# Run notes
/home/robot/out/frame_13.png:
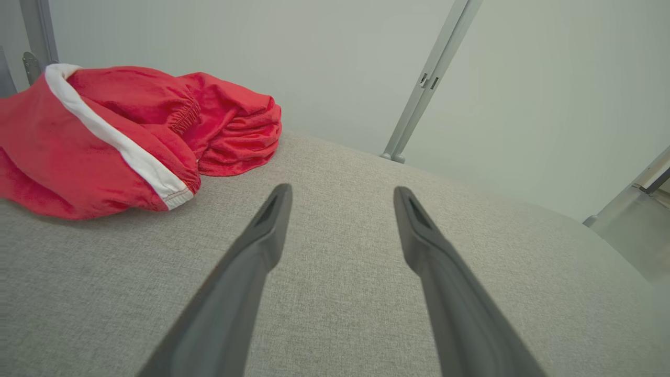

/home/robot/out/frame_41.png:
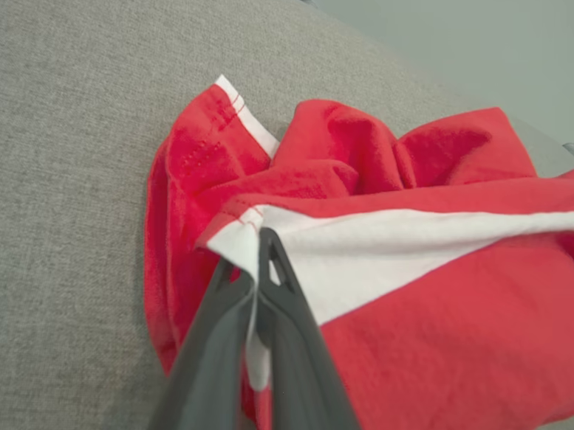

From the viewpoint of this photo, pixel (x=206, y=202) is 13.0 centimetres away.
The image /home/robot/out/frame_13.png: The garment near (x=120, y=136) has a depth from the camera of 18.8 centimetres.
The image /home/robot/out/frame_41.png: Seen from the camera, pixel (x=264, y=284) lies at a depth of 7.8 centimetres.
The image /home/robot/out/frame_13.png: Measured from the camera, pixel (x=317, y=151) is 40.9 centimetres away.
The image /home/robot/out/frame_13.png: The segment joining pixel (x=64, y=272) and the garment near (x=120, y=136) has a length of 10.3 centimetres.
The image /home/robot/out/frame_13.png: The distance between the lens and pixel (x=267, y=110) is 33.0 centimetres.
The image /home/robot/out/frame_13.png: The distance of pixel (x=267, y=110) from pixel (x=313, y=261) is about 20.3 centimetres.
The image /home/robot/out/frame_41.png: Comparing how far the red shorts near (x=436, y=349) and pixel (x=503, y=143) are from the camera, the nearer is the red shorts near (x=436, y=349).
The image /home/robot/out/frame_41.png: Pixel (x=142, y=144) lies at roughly 14.1 centimetres from the camera.
